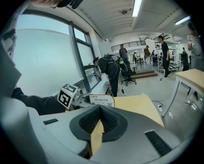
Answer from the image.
The depth at the spot at x=124, y=79 is 213.6 centimeters.
Relative to the camera, the spot at x=62, y=55 sits at a depth of 73.2 centimeters.
From the lens, the spot at x=65, y=45 is about 74.7 centimeters away.
Of the spot at x=75, y=107 and the spot at x=133, y=76, the shallower in depth is the spot at x=75, y=107.
